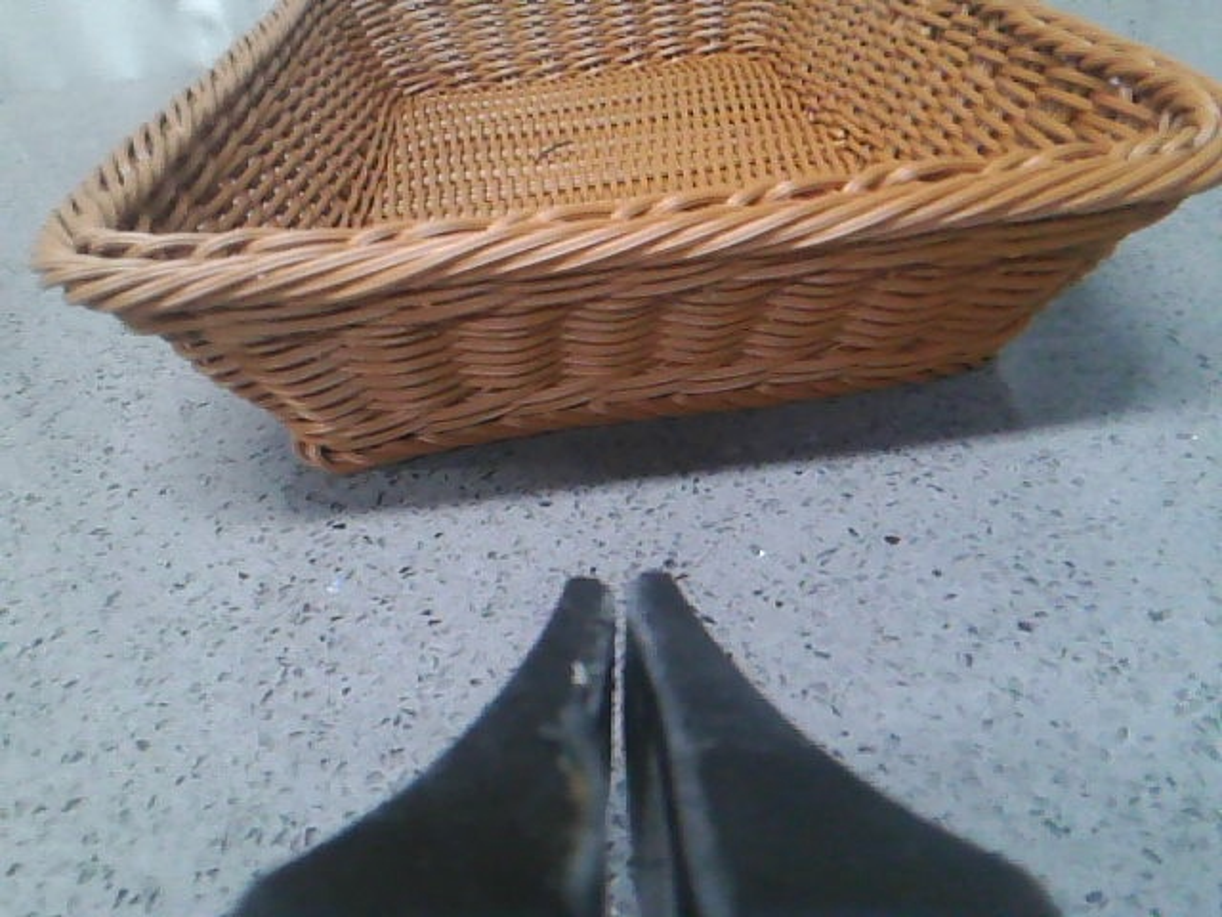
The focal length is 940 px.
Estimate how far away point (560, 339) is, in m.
0.190
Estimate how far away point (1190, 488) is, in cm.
19.8
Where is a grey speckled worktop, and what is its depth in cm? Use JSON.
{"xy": [995, 633], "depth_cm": 17.2}
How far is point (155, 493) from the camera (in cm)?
22.9
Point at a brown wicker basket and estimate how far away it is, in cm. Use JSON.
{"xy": [631, 289], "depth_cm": 17.7}
